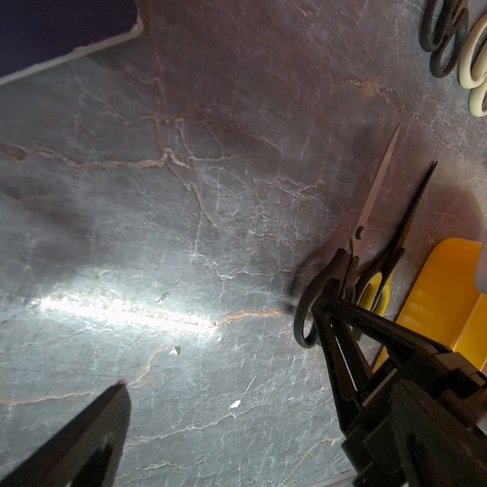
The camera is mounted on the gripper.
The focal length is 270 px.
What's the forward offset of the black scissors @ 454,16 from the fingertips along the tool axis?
Still 20.6 cm.

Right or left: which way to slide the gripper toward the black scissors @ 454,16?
Going by the photo, right.

